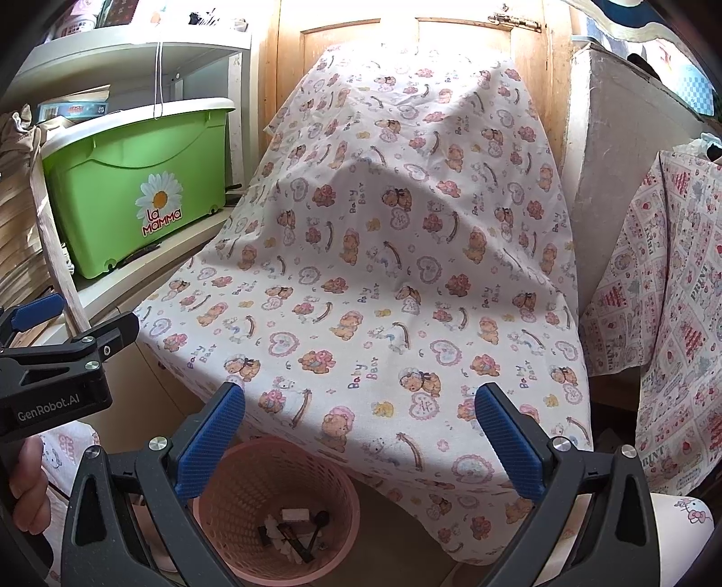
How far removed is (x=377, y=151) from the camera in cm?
31.2

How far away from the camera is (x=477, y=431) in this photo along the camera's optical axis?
191mm

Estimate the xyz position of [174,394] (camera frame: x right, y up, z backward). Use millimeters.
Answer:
(-414, -201, -493)

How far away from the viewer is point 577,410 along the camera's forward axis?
0.644ft

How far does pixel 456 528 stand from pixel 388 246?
366mm

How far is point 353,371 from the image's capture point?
24.6 cm

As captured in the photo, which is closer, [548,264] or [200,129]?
[548,264]

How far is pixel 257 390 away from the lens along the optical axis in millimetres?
220

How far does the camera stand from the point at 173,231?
48.8 centimetres

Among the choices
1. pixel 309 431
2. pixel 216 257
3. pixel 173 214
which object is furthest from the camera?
pixel 173 214

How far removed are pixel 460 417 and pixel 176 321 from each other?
0.33 meters

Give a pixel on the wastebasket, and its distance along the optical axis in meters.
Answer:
(235, 488), 0.365 meters

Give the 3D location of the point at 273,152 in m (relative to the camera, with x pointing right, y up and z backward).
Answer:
(-0.164, 0.285, -0.448)

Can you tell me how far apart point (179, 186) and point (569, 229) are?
27.89 inches

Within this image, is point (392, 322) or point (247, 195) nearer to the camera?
point (392, 322)

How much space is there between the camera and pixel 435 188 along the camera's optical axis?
0.988ft

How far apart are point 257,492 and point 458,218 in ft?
1.85

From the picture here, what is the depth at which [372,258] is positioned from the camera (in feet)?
1.16

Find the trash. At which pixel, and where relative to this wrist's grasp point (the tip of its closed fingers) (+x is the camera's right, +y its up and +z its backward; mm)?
(290, 535), offset (-136, -408, -255)
